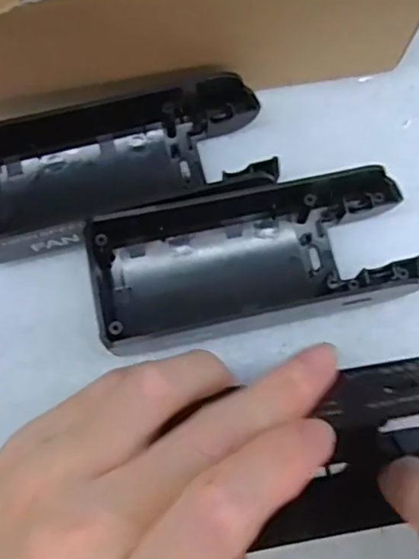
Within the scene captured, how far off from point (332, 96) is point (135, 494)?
0.17 meters

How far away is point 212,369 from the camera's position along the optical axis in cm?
17.4

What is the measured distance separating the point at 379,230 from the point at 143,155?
0.09m

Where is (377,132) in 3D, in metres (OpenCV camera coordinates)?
(0.067, -0.058, 0.236)

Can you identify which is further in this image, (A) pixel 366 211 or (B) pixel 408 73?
(B) pixel 408 73

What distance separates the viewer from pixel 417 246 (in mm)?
225

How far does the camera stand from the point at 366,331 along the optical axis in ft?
0.71

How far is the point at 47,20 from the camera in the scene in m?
0.18

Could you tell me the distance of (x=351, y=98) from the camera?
0.24 meters

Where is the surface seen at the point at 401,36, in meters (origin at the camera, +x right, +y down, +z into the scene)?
(0.071, -0.091, 0.220)

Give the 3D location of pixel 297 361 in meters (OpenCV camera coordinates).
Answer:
(0.025, 0.023, 0.170)

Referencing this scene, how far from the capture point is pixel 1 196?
0.23 m

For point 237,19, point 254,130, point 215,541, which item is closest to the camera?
point 215,541

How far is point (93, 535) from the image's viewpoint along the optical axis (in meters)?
0.14

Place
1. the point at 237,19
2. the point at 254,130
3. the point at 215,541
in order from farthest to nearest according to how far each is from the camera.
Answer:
the point at 254,130
the point at 237,19
the point at 215,541

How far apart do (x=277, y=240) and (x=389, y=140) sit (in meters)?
0.06

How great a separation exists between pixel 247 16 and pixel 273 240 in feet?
0.25

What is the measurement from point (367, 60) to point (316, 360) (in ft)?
0.42

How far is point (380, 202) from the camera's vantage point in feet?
0.70

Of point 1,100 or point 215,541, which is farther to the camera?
point 1,100

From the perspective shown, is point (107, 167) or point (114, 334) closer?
point (114, 334)

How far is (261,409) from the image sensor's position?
0.502 feet
